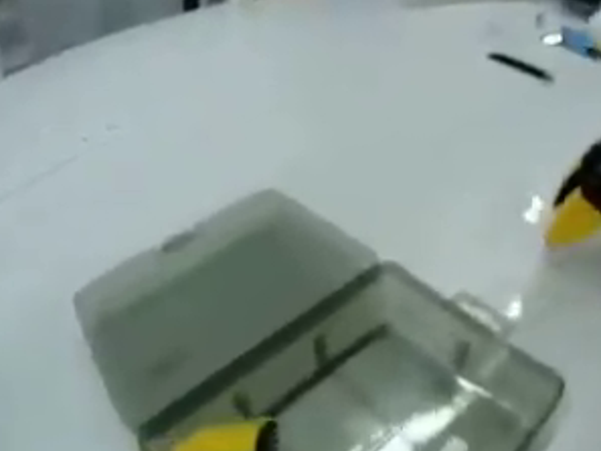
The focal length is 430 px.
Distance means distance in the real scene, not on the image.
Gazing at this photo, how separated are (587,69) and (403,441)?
785 mm

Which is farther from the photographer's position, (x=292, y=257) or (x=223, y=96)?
(x=223, y=96)

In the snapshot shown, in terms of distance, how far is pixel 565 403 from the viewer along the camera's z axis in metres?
0.194

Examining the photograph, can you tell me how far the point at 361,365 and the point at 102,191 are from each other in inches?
11.95

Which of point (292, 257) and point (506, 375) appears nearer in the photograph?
point (506, 375)

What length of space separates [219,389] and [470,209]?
24.7cm

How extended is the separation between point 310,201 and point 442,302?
16.9 centimetres

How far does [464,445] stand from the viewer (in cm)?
18.7

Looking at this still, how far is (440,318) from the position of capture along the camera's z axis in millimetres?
210

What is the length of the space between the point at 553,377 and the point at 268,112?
1.354 ft

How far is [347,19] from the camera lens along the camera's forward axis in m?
0.848

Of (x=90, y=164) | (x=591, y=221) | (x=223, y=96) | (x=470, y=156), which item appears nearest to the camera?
(x=591, y=221)

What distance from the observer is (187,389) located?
0.203 metres

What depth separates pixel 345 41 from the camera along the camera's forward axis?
0.708m

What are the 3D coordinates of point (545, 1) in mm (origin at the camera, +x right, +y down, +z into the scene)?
(875, -913, 1320)

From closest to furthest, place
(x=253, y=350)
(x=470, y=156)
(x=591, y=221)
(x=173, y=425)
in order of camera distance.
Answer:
(x=173, y=425), (x=253, y=350), (x=591, y=221), (x=470, y=156)

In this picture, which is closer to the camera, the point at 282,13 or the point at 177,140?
the point at 177,140

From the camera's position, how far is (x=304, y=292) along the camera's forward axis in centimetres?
25.8

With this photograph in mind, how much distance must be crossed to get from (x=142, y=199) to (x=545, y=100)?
1.716 ft

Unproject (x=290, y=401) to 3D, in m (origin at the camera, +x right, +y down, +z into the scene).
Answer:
(-0.010, 0.093, 0.220)

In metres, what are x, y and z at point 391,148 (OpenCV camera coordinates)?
(0.087, -0.076, 0.411)

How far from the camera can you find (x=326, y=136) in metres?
0.436

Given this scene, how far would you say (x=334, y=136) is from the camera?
1.431 feet
